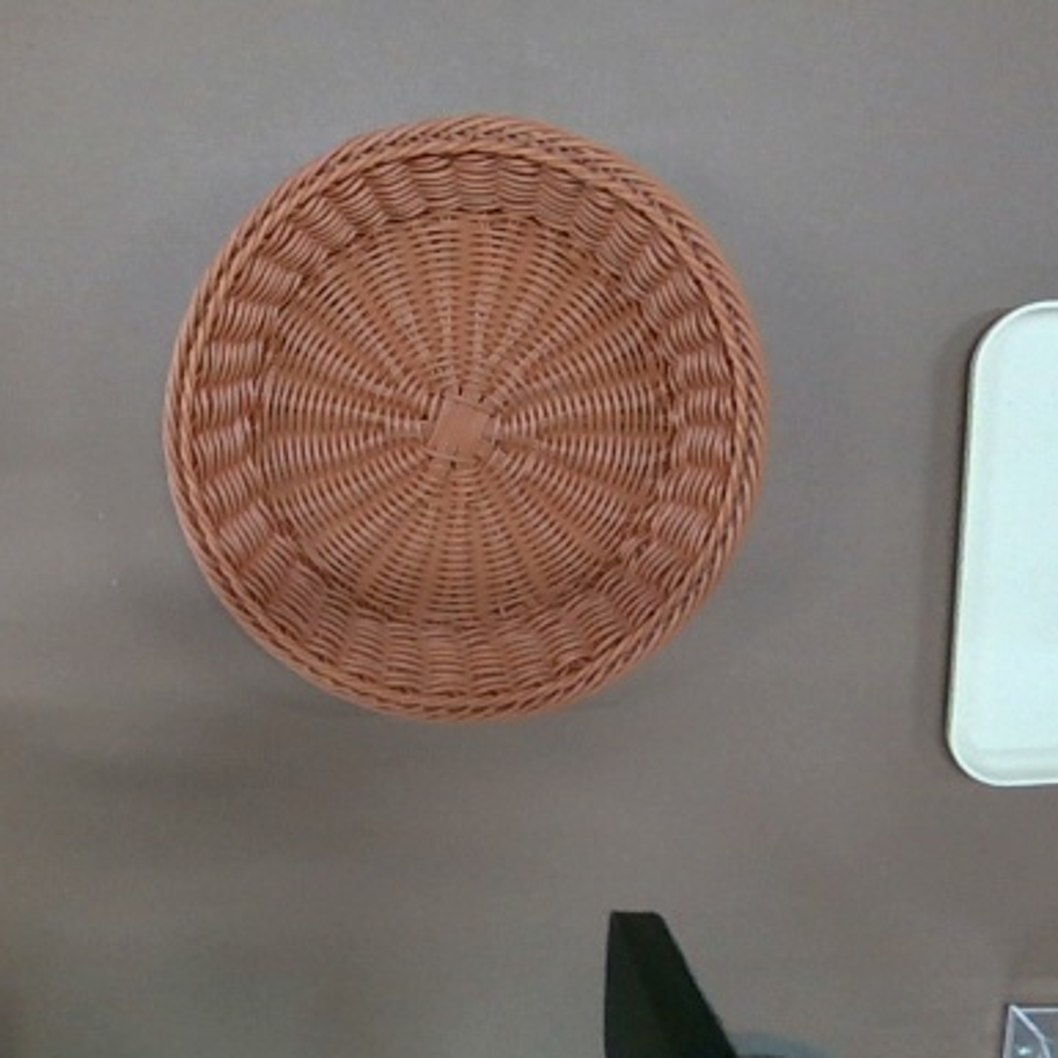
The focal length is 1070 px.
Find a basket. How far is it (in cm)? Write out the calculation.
Pixel: (468, 386)
Edge pixels: (252, 634), (679, 206)
Size in the image = sqrt((679 - 252)^2 + (634 - 206)^2) = 605 px
True size: about 29.1 cm
Depth = focal length * true size / size in the image = 1070 * 29.1 / 605 = 51.5 cm
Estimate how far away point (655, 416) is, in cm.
55.4
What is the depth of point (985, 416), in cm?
56.0
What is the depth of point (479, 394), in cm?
55.8
